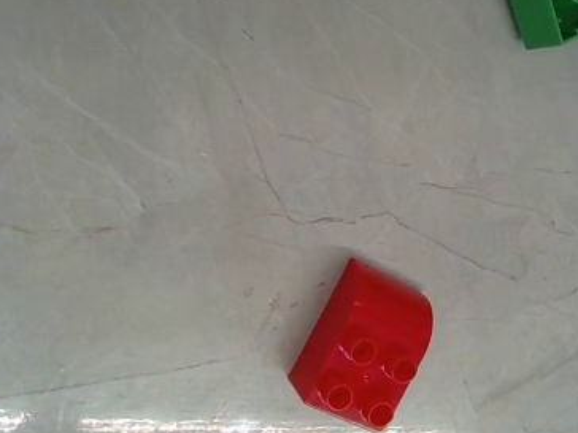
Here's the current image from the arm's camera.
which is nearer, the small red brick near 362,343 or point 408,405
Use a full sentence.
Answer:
Of point 408,405 and the small red brick near 362,343, the one nearer the lens is the small red brick near 362,343.
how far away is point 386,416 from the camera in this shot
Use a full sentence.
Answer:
From the viewpoint of this photo, point 386,416 is 8.0in away.
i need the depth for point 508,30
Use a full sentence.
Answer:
Point 508,30 appears at a camera distance of 8.6in.
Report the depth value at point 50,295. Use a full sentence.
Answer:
The camera is separated from point 50,295 by 7.5in.
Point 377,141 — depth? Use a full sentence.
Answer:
The depth of point 377,141 is 8.3in.
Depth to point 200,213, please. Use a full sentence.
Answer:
In camera coordinates, point 200,213 has a depth of 7.8in.
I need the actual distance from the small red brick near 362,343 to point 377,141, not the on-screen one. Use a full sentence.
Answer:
A string stretched from the small red brick near 362,343 to point 377,141 would measure 2.6in.
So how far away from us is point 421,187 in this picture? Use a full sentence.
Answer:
Seen from the camera, point 421,187 lies at a depth of 8.6in.
